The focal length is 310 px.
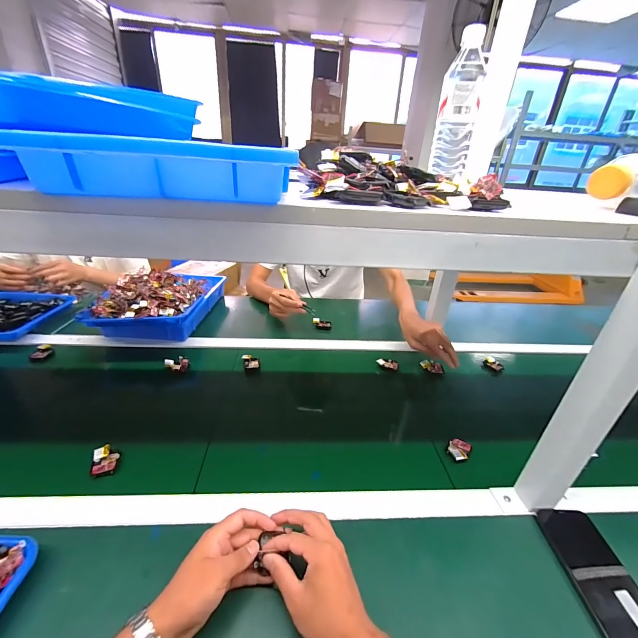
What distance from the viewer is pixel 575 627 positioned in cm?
34.6

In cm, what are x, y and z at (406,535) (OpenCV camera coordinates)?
(12.0, 29.4, 42.2)

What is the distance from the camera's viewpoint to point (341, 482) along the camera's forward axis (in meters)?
0.570

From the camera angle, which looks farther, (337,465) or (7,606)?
(337,465)

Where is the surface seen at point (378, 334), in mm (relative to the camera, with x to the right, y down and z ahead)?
(224, 57, 1158)

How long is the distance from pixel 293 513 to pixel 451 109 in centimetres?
63.1

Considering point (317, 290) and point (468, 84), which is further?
point (317, 290)

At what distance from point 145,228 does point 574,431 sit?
54.1 centimetres

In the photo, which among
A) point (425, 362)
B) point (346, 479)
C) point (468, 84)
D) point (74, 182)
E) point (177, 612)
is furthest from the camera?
point (425, 362)

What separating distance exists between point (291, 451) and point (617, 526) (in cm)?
49.2

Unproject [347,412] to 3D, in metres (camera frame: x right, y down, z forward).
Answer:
(0.109, 0.361, 1.191)

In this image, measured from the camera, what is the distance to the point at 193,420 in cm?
76.8

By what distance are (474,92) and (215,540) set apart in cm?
70.6

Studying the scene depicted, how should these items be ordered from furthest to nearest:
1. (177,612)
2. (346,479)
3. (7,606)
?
(346,479) → (7,606) → (177,612)

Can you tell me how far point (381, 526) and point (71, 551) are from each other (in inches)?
15.59

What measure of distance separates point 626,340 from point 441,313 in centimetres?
44.1

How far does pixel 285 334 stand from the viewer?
97.8cm

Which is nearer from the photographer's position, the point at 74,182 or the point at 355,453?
the point at 74,182

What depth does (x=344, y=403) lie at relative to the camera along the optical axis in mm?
1194

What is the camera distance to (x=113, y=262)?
106.2cm

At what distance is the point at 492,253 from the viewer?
12.23 inches

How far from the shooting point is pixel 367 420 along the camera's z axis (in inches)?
46.01

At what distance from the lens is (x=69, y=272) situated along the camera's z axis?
926 millimetres
